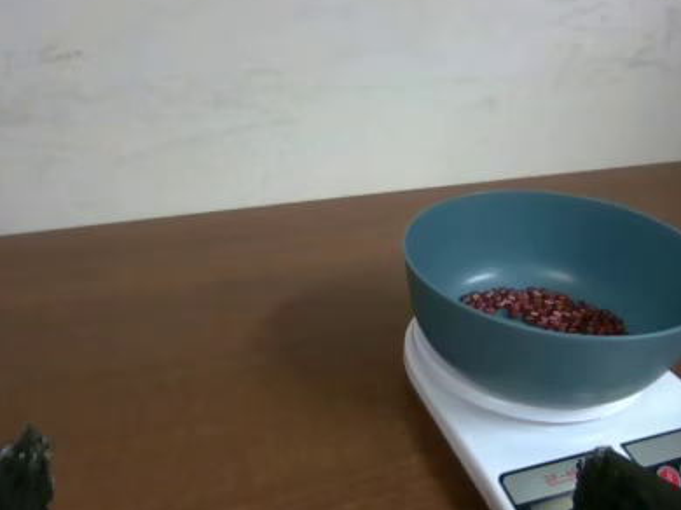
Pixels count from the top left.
**Question:** How far should the end effector advance along its axis to be level with the teal bowl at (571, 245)? Reply in plain English.
**Answer:** I'd say 0.283 m.

**Question:** whats the distance to the scale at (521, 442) from the gripper fingers
Reply in plain English.
**Answer:** About 0.238 m straight-line.

**Question:** What is the lateral distance, with direction, from the gripper tips to the teal bowl? Reply in plain English.
**Answer:** Roughly 0.169 m right for the teal bowl.

